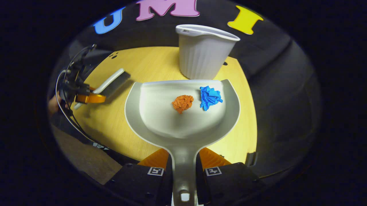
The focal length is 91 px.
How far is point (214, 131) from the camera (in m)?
0.150
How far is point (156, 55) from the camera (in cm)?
38.0
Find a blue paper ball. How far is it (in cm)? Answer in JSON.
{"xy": [210, 98], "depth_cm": 17.7}
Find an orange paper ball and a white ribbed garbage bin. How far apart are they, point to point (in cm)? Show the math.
Orange paper ball: at (182, 103), depth ≈ 18.2 cm
White ribbed garbage bin: at (203, 53), depth ≈ 19.3 cm
Offset across the image ≈ 15.4 cm
Depth offset = 19.3 − 18.2 = 1.1 cm
Distance = √(offset across the image² + depth offset²) = √(15.4² + 1.1²) = 15.4 cm
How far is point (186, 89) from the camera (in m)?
0.195
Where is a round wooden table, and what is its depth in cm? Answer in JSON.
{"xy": [149, 69], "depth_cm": 33.5}
